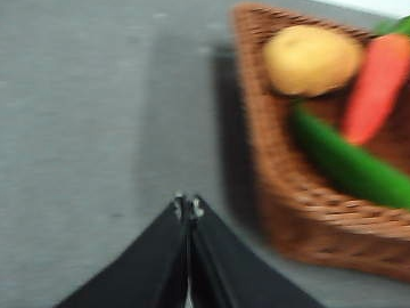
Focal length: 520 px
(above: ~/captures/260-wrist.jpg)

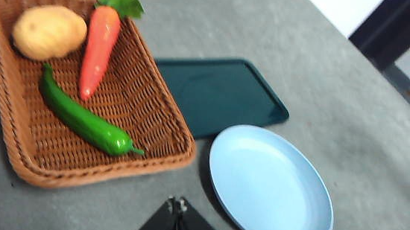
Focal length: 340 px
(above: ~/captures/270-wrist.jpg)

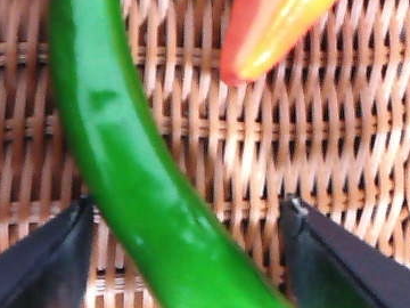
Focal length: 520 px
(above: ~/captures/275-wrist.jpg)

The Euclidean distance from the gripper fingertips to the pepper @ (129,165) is 2.4 centimetres.
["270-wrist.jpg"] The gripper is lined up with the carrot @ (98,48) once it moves 10.2 centimetres left and 3.0 centimetres up.
